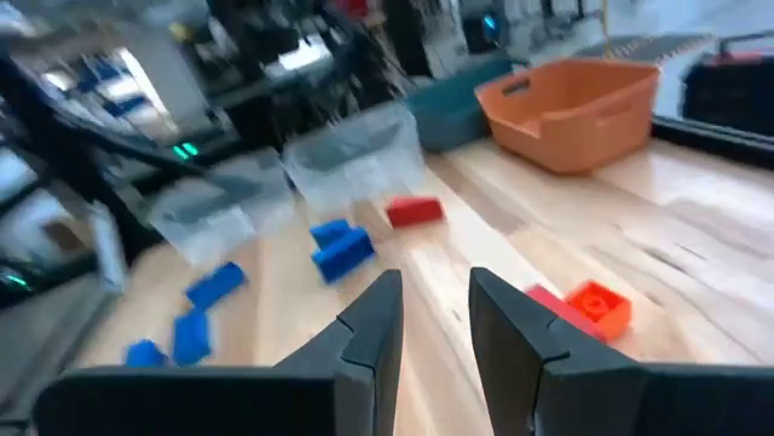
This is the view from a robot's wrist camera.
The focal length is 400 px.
The lateral move that lines the hand up with the blue block at 336,259 is 7 cm to the left.
Compared with the jaws, the orange tray at 554,125 is off to the right.
Moving straight along its axis, the tool tip reaches the level of the orange tray at 554,125 after 32 cm.
Only counting the approach direction, the red block at 413,211 is forward of the fingertip plane by 34 cm.
The along-axis distance from the fingertips to the blue block at 336,259 works out to 28 cm.
